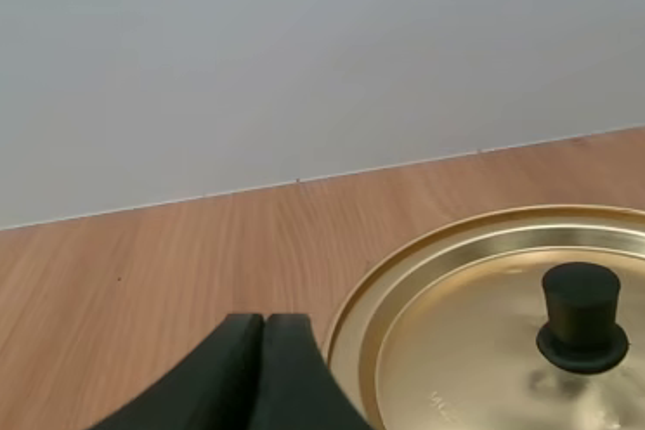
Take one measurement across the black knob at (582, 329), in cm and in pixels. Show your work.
True size ≈ 3.4 cm
Opposite edges: (582, 262), (582, 373)
Size in the image = 373 - 262 = 111 px
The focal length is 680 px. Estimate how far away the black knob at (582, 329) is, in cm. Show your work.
Distance = focal length · true size / size in the image = 680 · 3.4 / 111 = 20.8 cm
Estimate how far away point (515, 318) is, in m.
0.236
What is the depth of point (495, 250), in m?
0.278
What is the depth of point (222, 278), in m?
0.405
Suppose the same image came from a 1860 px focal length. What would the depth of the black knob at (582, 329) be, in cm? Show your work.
Distance = focal length · true size / size in the image = 1860 · 3.4 / 111 = 57.0 cm
